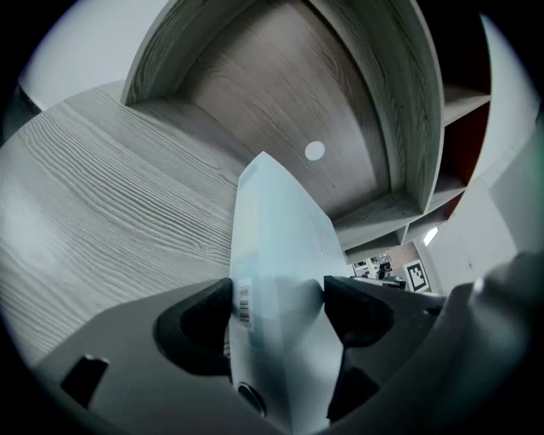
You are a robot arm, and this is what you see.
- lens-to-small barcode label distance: 65mm.
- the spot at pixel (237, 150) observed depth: 232mm.
